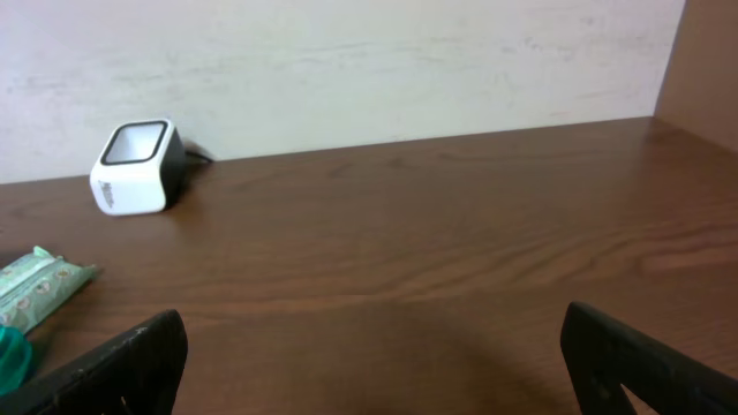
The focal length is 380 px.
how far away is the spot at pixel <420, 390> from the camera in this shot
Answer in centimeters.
Somewhere near 25.0 centimeters.
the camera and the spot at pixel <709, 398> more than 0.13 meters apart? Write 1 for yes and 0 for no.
0
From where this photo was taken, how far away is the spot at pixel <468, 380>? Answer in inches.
Around 10.0 inches.
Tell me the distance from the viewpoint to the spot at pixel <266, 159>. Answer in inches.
Approximately 23.4 inches.
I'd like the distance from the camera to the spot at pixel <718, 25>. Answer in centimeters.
About 50.7 centimeters from the camera.
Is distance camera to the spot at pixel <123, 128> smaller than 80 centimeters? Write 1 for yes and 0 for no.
1
